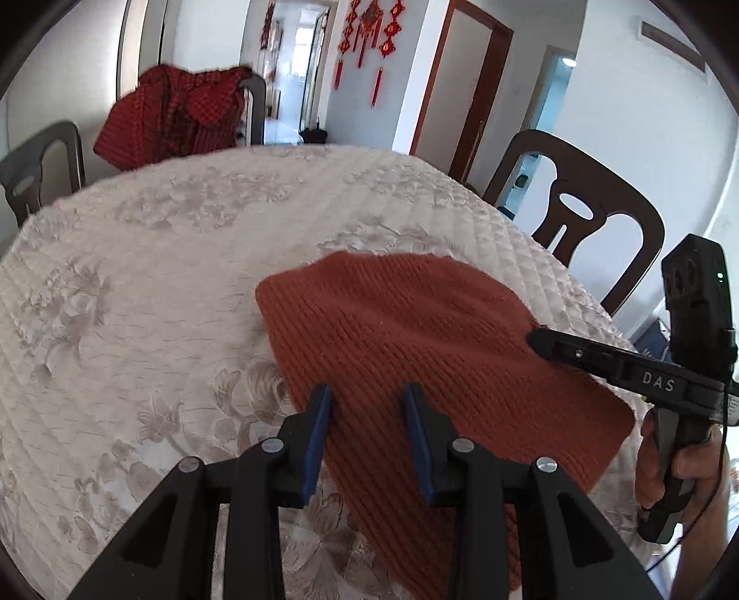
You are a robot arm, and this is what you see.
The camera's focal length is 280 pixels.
1. What distance separates the quilted cream tablecloth at (138, 286) from the camera?
17.6 cm
2. Where in the image do you see the rust-red knitted garment, and how far from the camera (in centimetres)?
(430, 351), 14.3 cm
3. From the camera, how far is the red checked garment?
44.4 cm
4. Where in the image can you see a dark wooden chair?
(587, 222)
